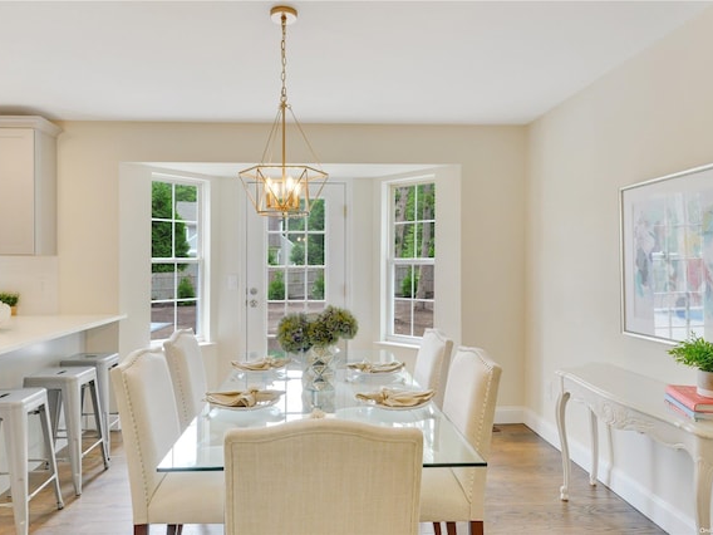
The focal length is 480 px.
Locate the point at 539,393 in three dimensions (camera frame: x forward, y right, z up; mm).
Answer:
(3818, 1424, -986)

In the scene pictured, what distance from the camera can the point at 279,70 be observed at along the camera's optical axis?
2.83 metres

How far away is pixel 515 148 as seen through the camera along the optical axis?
4032mm

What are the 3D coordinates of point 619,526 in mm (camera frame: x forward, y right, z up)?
(2475, 1323, -1306)

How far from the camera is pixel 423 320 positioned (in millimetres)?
4430

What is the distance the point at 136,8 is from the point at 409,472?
2.19 meters

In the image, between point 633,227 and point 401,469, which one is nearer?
point 401,469

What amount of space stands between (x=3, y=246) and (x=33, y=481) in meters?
1.64

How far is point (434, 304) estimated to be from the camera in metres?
4.22

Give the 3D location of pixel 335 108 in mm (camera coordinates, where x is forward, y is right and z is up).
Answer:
(3524, -153, 1159)

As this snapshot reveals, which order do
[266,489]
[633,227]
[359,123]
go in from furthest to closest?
1. [359,123]
2. [633,227]
3. [266,489]

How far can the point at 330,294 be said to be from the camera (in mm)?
4616

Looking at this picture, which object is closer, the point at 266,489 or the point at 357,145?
the point at 266,489

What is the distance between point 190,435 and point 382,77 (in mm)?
2265

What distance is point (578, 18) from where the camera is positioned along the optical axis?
228 centimetres

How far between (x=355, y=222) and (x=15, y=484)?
322 cm

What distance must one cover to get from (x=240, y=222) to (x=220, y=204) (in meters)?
0.27

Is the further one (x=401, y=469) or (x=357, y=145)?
(x=357, y=145)

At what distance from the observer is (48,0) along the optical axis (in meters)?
2.04

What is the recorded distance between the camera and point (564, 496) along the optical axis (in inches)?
107

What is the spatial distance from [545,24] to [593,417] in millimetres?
2198

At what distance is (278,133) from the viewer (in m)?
3.89

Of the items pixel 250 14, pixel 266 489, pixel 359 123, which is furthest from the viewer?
pixel 359 123
